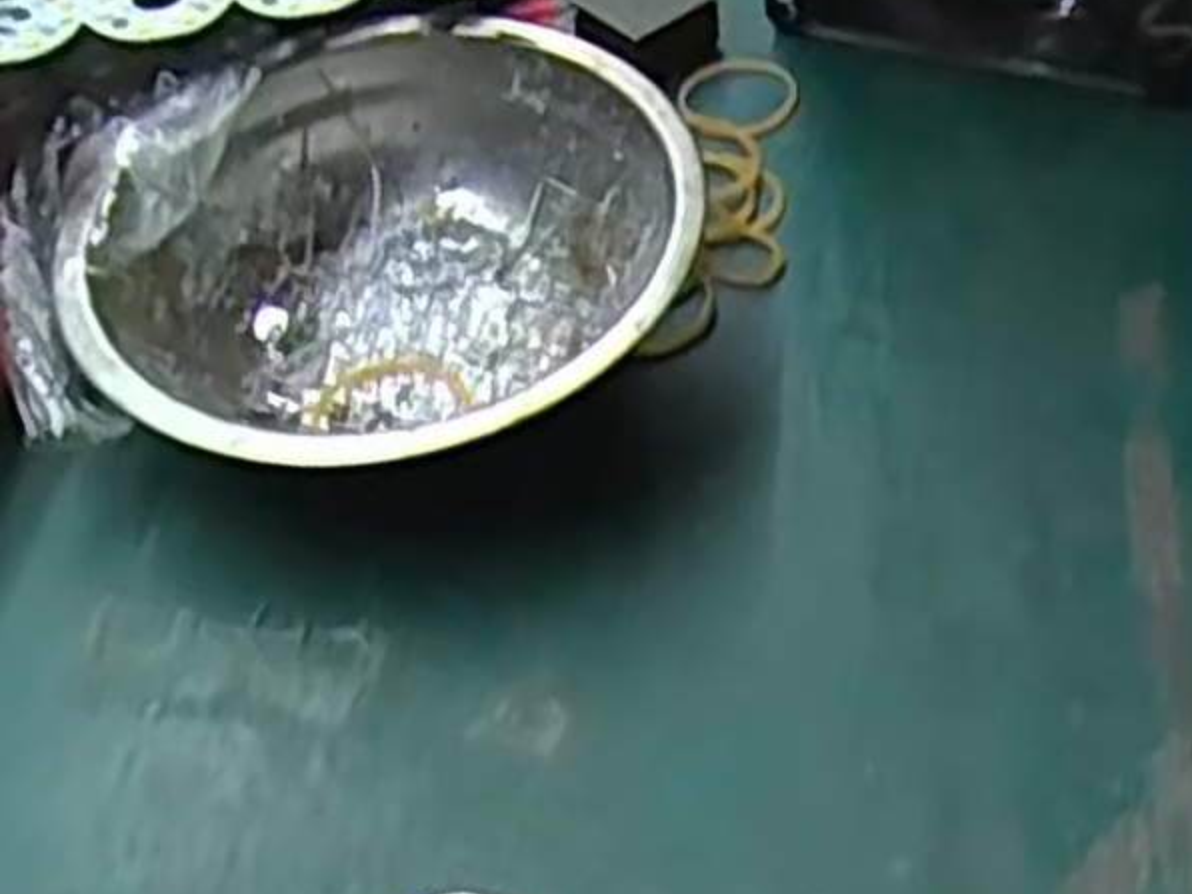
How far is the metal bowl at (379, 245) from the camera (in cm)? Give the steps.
Opposite edges: (73, 359), (693, 135)
Real size ≈ 14.0 cm
Size in pixels = √((693 - 73)² + (359 - 135)²) = 659 px
Focal length ≈ 1560 px
Distance = focal length · real size / size in pixels = 1560 · 14.0 / 659 = 33.1 cm
